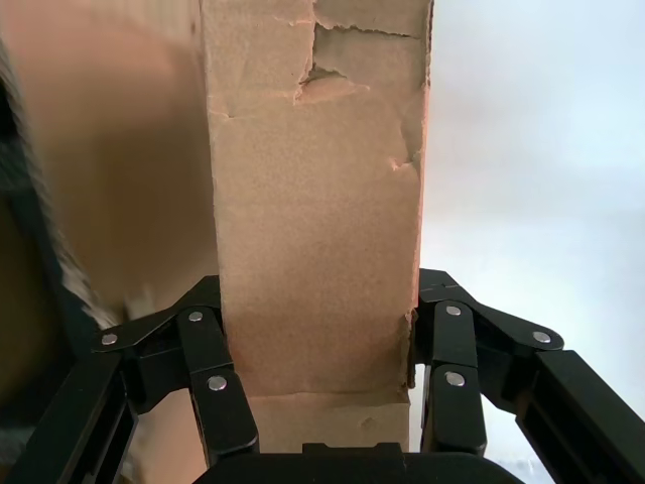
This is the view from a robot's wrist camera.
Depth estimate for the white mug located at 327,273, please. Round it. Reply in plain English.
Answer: There isn't a white mug in this view.
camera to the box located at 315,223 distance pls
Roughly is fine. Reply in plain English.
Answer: Its depth is about 119 mm.
